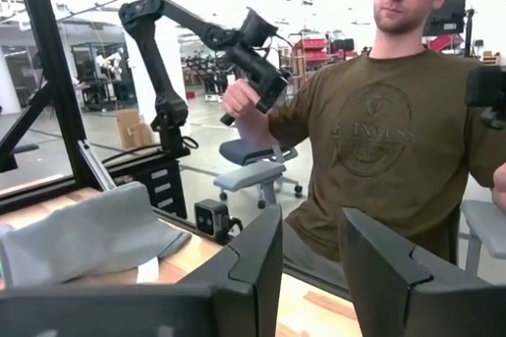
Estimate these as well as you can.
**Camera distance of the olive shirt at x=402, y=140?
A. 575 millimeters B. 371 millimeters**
A. 575 millimeters

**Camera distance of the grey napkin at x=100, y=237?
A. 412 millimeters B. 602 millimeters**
A. 412 millimeters

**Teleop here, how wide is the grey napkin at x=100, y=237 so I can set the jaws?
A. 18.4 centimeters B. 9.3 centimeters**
B. 9.3 centimeters

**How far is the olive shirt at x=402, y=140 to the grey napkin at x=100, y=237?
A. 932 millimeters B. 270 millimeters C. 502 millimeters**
C. 502 millimeters

